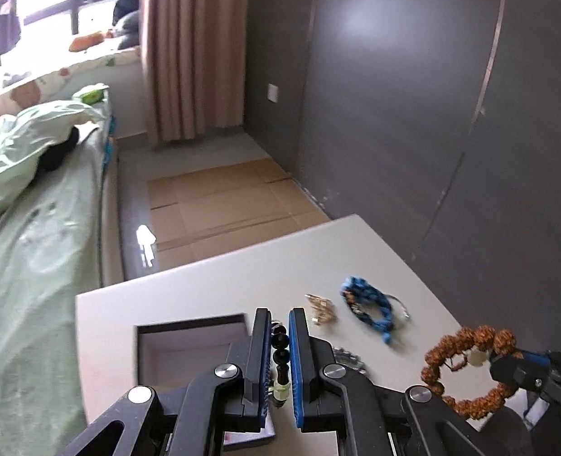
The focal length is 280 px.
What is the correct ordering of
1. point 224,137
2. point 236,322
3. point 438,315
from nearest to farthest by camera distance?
point 236,322 → point 438,315 → point 224,137

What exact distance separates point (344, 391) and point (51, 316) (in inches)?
14.66

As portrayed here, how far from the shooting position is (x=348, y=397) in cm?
6.6

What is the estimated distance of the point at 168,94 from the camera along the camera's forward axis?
1.33 m

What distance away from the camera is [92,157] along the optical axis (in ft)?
2.07

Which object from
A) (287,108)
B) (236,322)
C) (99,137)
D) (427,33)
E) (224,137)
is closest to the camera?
(236,322)

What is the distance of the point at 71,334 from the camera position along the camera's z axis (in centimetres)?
25.1

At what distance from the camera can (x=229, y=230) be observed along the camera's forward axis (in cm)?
105.9

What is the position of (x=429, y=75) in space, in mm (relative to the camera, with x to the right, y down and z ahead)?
(377, -393, 558)

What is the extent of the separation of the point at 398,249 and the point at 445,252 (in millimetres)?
186

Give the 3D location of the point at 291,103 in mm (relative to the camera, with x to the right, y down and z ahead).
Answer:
(51, -571, 1190)

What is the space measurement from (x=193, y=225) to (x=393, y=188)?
74.3 centimetres

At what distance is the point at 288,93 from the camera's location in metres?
1.18

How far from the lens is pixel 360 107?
2.691ft

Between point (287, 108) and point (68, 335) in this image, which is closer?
point (68, 335)

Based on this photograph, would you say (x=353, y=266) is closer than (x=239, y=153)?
Yes

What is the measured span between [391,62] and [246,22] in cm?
111.4

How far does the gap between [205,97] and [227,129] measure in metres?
0.35

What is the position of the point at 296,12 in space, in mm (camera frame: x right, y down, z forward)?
(71, -925, 934)

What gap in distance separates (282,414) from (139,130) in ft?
5.69

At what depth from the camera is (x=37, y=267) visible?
0.31 metres

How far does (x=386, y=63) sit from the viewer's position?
2.191 feet

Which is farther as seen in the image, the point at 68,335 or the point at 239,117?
the point at 239,117
